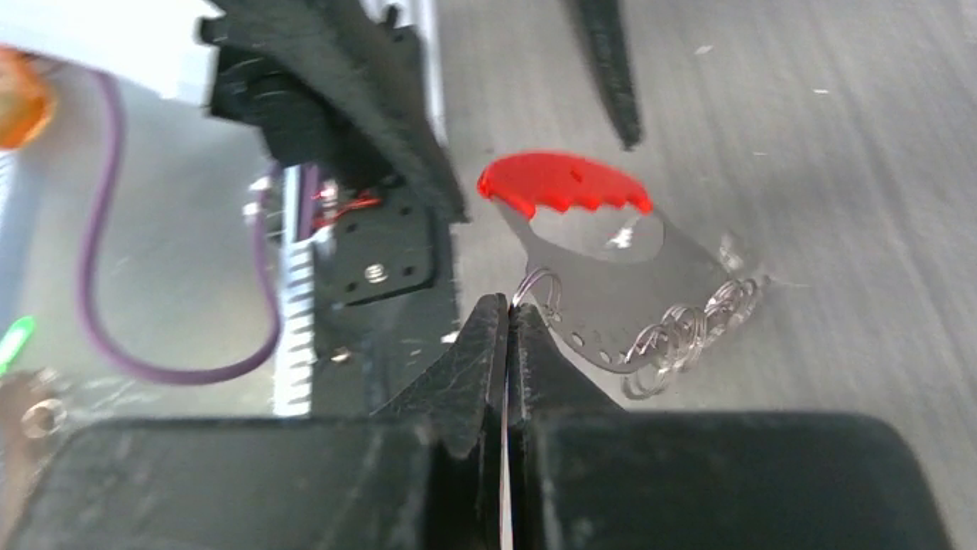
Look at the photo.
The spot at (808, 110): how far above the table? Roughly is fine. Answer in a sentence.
Its height is 0 millimeters.
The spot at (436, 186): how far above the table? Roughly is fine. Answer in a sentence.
Its height is 184 millimeters.
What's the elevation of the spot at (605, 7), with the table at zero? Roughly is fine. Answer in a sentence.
Its height is 200 millimeters.
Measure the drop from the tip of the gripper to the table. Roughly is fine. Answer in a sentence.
I'd estimate 169 millimeters.
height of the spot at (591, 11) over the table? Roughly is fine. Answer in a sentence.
Its height is 201 millimeters.
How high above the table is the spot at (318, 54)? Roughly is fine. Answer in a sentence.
It's 222 millimeters up.
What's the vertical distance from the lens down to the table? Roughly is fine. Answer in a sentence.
The camera is at 303 millimeters.
